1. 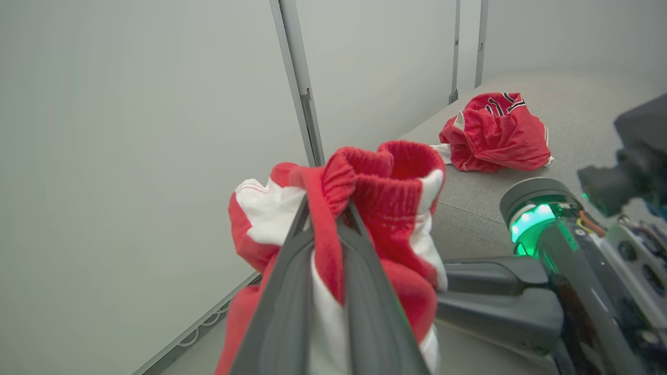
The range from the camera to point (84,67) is 389 millimeters.
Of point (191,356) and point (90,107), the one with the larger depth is point (191,356).
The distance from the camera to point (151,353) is 564 millimeters.
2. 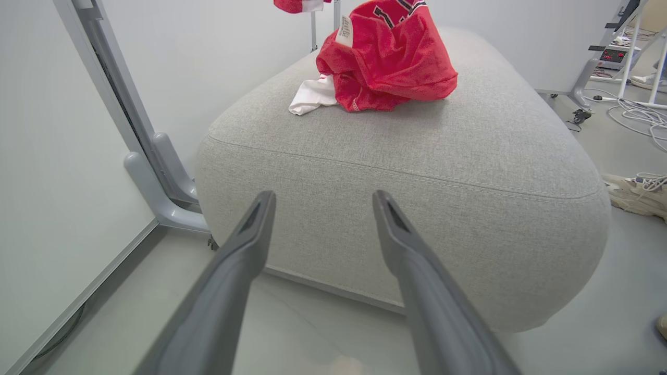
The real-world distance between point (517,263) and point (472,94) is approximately 240 millimeters.
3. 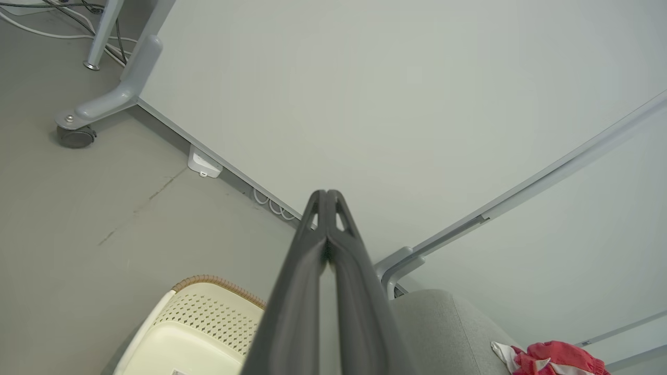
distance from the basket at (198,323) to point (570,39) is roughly 974 millimeters
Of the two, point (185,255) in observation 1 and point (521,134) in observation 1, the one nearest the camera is point (521,134) in observation 1.
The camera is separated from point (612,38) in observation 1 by 903 millimeters.
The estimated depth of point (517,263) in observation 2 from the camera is 264 millimeters.
